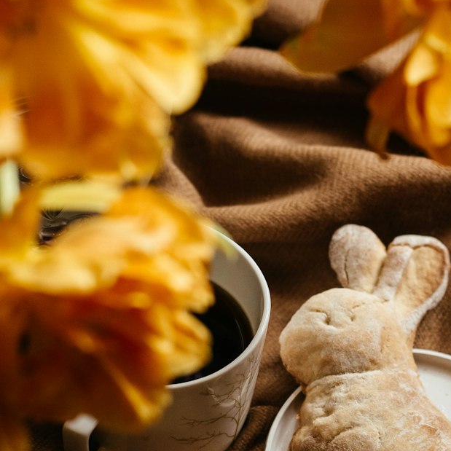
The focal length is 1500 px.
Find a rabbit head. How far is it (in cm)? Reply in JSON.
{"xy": [365, 306], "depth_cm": 67.2}
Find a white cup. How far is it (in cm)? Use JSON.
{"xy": [190, 400], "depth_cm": 59.7}
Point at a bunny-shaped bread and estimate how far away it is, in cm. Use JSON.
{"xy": [363, 385], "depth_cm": 64.0}
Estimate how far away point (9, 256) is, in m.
0.390
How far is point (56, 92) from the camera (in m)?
0.388
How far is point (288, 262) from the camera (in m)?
0.743
